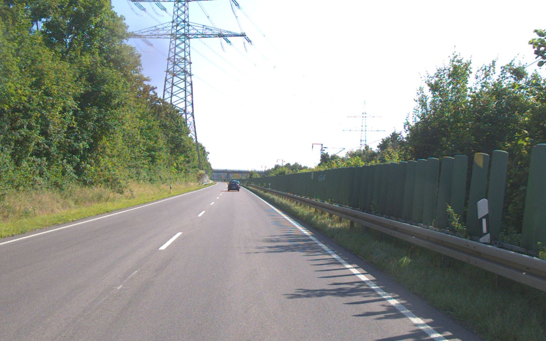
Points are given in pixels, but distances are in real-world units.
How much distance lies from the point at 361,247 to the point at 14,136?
55.7 ft

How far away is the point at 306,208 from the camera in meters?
28.3

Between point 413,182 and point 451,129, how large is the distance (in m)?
4.93

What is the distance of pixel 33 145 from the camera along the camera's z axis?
26.9 m

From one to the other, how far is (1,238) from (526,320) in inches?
494

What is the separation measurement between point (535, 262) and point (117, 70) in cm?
3770

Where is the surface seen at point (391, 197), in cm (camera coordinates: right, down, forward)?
(275, 61, 1331)

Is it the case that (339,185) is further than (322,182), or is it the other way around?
(322,182)

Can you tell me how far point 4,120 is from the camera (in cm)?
2230

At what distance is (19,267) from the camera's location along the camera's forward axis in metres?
9.60

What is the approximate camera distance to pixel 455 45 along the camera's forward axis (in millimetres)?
15783

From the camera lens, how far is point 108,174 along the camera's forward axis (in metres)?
41.2

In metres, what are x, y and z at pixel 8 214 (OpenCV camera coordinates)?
(-9.25, 1.47, 19.57)

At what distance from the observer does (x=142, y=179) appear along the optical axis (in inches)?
2297

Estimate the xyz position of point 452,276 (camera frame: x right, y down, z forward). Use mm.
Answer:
(2660, 1497, 8487)

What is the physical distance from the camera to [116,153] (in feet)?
146

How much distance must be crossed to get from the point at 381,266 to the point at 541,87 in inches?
181

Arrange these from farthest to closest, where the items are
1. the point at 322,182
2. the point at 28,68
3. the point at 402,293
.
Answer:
1. the point at 28,68
2. the point at 322,182
3. the point at 402,293

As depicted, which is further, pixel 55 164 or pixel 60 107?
pixel 55 164

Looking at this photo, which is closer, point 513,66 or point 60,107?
point 513,66

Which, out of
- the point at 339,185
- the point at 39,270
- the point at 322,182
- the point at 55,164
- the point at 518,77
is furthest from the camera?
the point at 55,164

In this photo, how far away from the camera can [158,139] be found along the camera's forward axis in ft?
219

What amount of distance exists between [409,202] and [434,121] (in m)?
5.36
